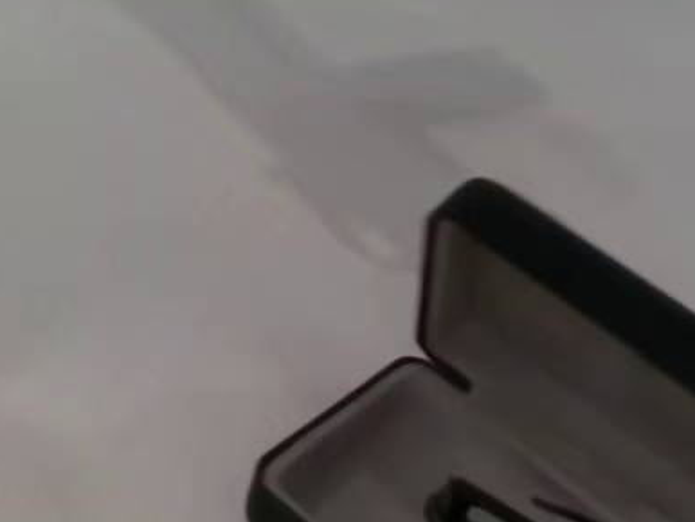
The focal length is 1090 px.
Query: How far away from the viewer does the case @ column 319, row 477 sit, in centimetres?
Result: About 25.8 centimetres
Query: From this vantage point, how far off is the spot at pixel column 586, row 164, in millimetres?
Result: About 415 millimetres
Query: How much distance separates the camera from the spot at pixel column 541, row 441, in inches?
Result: About 10.9 inches
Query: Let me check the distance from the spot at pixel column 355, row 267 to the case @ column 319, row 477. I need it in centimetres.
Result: About 8.7 centimetres
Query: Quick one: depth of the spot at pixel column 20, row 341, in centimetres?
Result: About 27.4 centimetres
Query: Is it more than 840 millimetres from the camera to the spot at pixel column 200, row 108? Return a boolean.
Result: False
